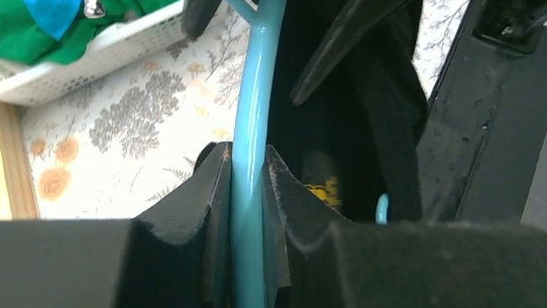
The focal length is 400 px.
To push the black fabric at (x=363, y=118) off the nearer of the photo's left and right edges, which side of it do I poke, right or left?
left
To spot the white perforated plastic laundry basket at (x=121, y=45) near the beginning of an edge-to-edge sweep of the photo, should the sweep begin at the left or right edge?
left
